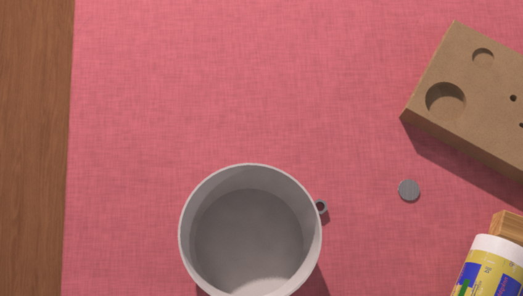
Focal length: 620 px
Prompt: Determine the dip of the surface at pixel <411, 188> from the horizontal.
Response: 0 degrees

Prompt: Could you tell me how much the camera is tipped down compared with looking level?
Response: 74 degrees

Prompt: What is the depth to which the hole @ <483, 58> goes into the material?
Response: 0.003 m

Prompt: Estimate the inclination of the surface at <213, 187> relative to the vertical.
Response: 8 degrees

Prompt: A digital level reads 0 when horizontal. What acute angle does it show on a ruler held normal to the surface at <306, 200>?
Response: 6 degrees

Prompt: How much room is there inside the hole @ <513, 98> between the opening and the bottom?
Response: 0.007 m

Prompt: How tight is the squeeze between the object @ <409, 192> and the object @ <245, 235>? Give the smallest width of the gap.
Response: 0.094 m

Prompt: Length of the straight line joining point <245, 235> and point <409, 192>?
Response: 0.155 m

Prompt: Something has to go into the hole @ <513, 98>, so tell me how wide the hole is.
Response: 0.007 m

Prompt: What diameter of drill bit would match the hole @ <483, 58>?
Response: 0.022 m

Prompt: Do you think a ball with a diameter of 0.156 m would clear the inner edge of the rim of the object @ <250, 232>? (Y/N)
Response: N

